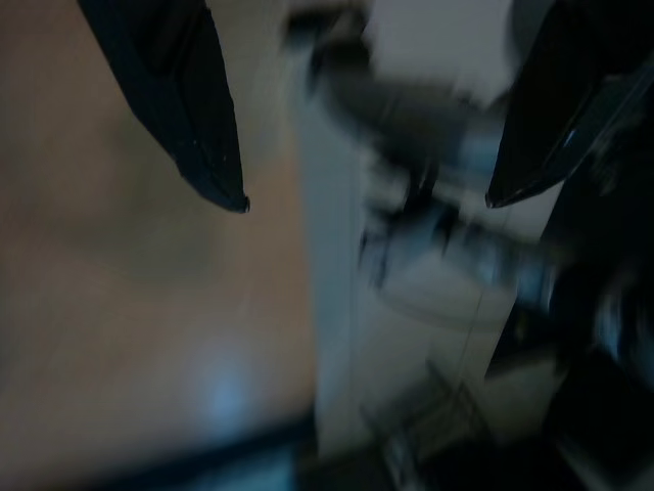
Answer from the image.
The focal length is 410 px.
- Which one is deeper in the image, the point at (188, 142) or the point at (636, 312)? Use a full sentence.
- Seen from the camera, of the point at (636, 312) and the point at (188, 142) the further one is the point at (636, 312).
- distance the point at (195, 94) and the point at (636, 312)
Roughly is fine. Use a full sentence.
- The vector from the point at (195, 94) to the point at (636, 312) has a length of 30 cm.
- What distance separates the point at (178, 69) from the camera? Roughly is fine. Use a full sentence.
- The distance between the lens and the point at (178, 69) is 7 cm.
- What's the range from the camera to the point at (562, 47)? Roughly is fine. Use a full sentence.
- The picture puts the point at (562, 47) at a depth of 8 cm.
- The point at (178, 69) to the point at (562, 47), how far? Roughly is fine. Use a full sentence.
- Going straight from the point at (178, 69) to the point at (562, 47) covers 7 cm.
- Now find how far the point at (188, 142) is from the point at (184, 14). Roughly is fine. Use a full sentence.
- The Euclidean distance from the point at (184, 14) to the point at (188, 142) measures 2 cm.
